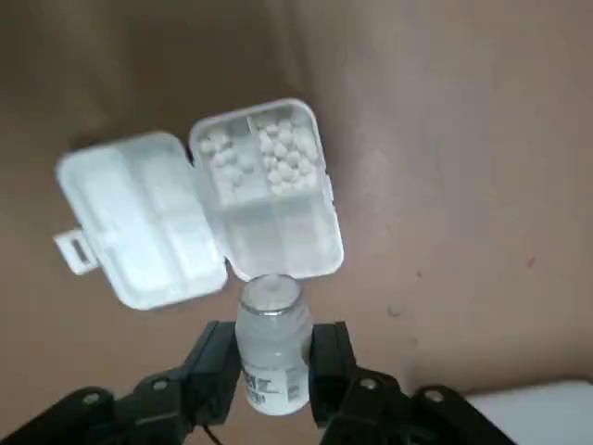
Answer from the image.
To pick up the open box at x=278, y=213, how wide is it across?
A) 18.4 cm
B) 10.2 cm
B)

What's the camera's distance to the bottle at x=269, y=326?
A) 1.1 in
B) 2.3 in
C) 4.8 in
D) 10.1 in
C)

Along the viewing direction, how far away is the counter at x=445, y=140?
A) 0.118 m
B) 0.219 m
B)

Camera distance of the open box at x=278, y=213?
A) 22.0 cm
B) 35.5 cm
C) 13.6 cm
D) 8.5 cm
A)

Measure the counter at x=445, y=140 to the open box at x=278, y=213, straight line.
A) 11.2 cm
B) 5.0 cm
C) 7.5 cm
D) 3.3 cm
A)

